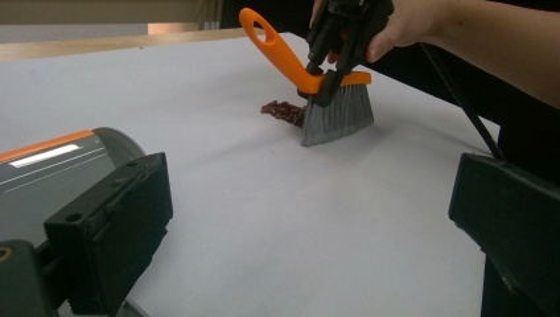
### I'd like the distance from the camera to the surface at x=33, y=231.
Around 16.7 centimetres

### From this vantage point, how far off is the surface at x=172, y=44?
Around 47.8 centimetres

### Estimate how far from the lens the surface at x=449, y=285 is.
Around 21.4 centimetres

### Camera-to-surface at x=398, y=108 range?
Around 48.0 centimetres

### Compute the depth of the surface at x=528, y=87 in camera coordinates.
Around 32.2 centimetres

